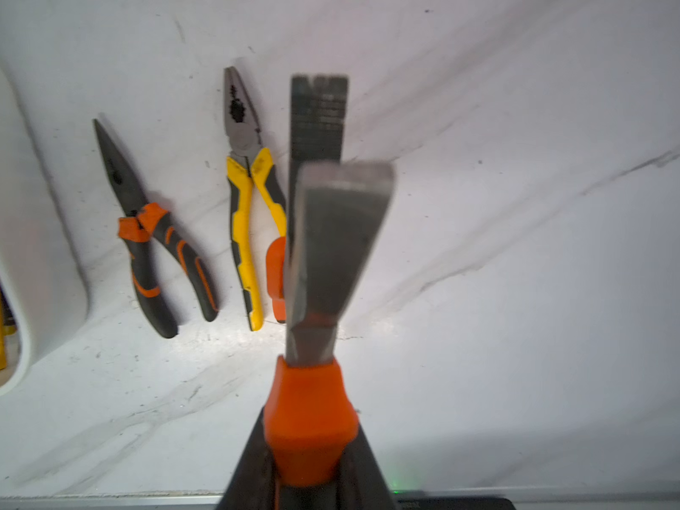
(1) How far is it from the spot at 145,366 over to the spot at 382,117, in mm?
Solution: Best guess: 276 millimetres.
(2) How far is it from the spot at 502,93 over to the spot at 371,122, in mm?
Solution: Best guess: 90 millimetres.
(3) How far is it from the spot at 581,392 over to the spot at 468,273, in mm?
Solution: Best guess: 135 millimetres.
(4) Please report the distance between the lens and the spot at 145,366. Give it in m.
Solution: Somewhere near 0.236 metres.
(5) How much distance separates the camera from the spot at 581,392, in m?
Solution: Looks like 0.258 metres.
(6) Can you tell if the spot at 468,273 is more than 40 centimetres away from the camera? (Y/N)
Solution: N
